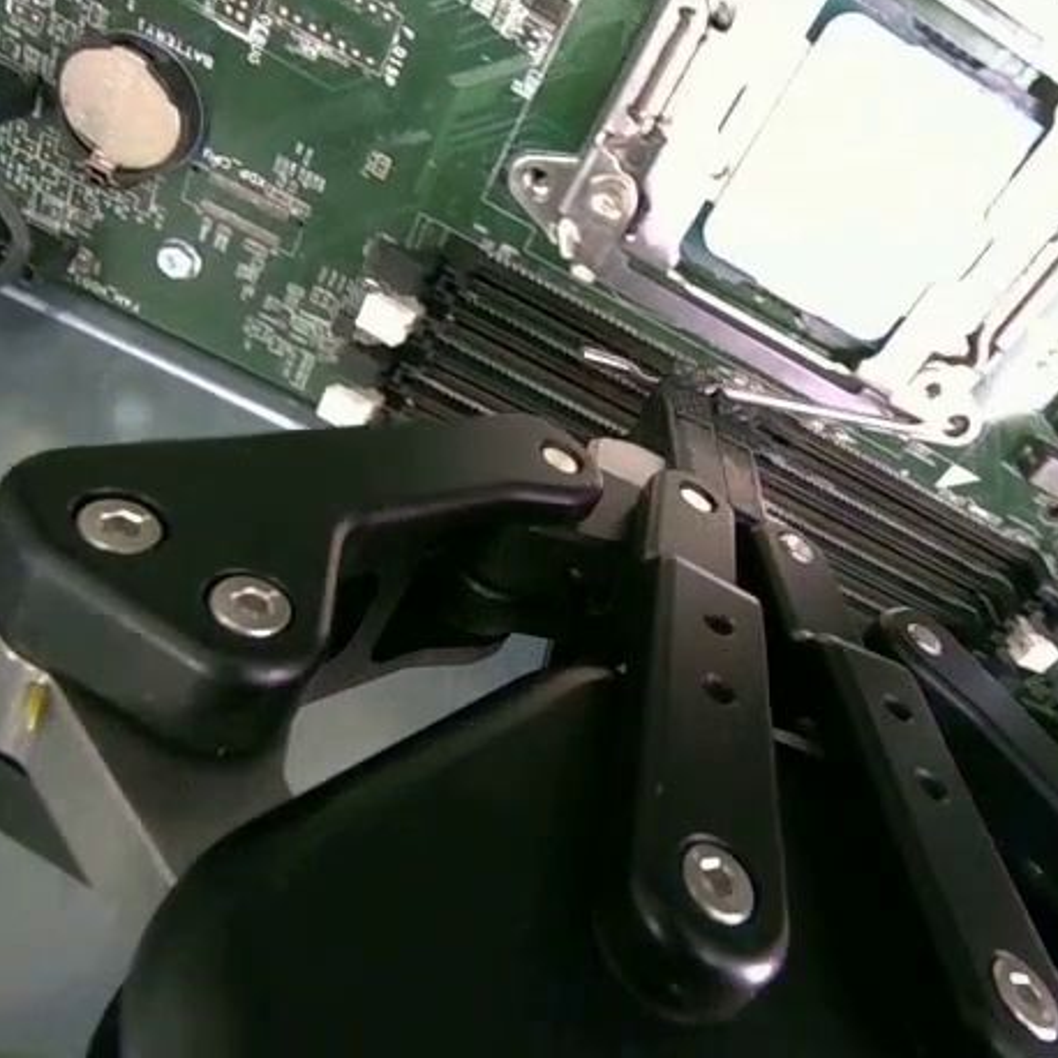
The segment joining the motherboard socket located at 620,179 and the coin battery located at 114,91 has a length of 8.5 cm.
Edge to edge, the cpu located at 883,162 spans 4.2 cm.
